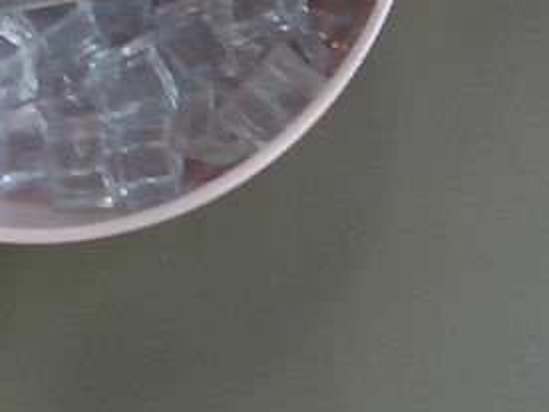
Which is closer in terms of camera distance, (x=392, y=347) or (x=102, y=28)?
(x=102, y=28)

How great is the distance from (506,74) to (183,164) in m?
0.124

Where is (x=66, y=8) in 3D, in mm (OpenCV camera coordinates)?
(-65, -61, 286)

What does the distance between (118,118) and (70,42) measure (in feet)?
0.092

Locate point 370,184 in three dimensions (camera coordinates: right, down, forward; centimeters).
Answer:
(3.4, -0.8, 32.7)

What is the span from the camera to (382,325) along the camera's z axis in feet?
1.047

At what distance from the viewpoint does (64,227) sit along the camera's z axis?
0.795 feet

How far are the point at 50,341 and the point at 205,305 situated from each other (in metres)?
0.058

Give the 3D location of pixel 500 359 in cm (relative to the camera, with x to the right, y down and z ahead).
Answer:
(7.7, 5.2, 31.4)

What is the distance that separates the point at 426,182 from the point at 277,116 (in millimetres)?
85

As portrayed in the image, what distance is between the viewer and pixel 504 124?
1.066 feet

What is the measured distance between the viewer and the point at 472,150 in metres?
0.325

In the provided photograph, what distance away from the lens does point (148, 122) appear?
0.934 ft

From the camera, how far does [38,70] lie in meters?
0.289

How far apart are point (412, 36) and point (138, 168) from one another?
0.378 ft

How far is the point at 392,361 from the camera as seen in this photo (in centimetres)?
31.7

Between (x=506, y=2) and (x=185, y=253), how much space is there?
14.6 cm

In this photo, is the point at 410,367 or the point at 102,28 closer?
the point at 102,28

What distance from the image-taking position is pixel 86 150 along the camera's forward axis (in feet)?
0.945

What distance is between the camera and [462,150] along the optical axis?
12.81 inches
